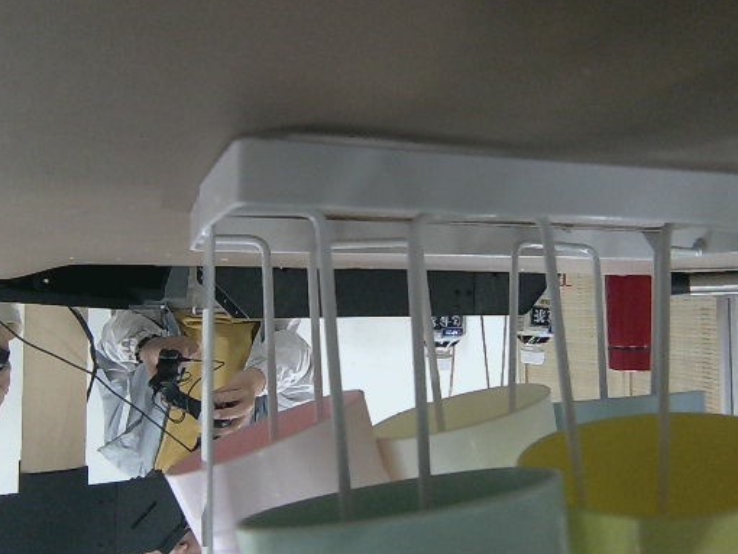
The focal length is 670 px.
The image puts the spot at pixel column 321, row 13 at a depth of 8.0 centimetres.
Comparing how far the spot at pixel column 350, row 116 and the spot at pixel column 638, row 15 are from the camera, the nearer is the spot at pixel column 638, row 15.
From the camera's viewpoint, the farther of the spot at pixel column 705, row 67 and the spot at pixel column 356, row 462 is the spot at pixel column 356, row 462.
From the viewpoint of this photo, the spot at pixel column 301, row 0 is 7.7 centimetres away.
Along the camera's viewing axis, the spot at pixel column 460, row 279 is 70.2 centimetres out.
